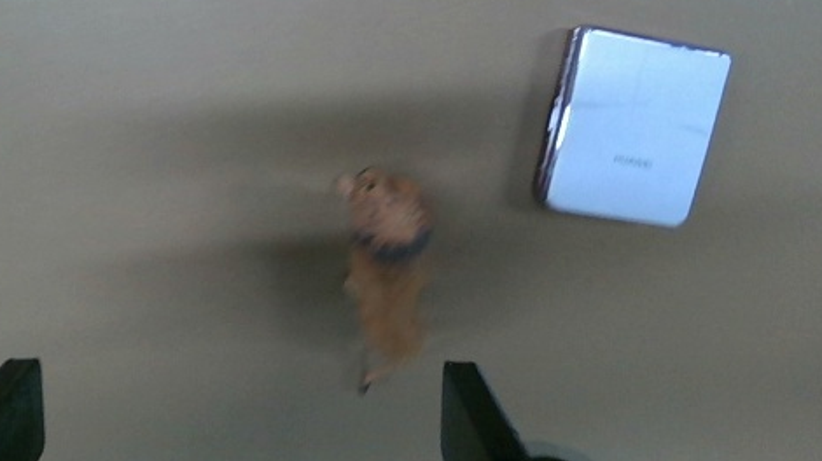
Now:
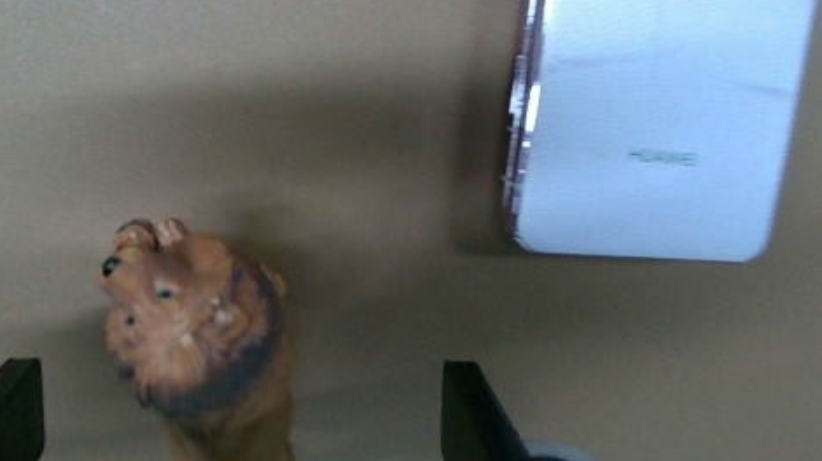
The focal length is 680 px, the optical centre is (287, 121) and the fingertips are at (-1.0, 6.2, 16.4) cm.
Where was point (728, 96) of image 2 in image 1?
[673, 131]
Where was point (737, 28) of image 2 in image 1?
[681, 93]
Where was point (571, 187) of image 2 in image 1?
[579, 175]
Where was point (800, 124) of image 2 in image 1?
[713, 150]
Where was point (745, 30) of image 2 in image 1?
[685, 94]
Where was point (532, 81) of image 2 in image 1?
[564, 112]
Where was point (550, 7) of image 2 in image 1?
[577, 73]
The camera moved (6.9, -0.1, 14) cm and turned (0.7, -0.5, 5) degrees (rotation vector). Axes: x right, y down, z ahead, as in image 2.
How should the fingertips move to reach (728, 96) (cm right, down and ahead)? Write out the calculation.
Same point in image 1: (673, 131)
Lens distortion: too large to triangulate
Estimated depth: about 18.4 cm
Right of the camera: about 12.1 cm
Down from the camera: about -0.7 cm
Offset = (right, down, depth) - fingertips = (12.1, -0.7, 18.4) - (-1.0, 6.2, 16.4) = (13.1, -6.9, 2.0) cm
Would closing now pinch that exact spot? no
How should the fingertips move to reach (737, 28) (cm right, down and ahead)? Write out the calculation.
Same point in image 1: (681, 93)
Lens distortion: too large to triangulate
Estimated depth: about 18.1 cm
Right of the camera = (x - centre x) * depth / focal length = (737 - 287) * 18.1 / 680 = 12.0 cm
Down from the camera = (y - centre y) * depth / focal length = (28 - 121) * 18.1 / 680 = -2.5 cm
Offset = (right, down, depth) - fingertips = (12.0, -2.5, 18.1) - (-1.0, 6.2, 16.4) = (13.0, -8.7, 1.7) cm
Would closing now pinch that exact spot? no
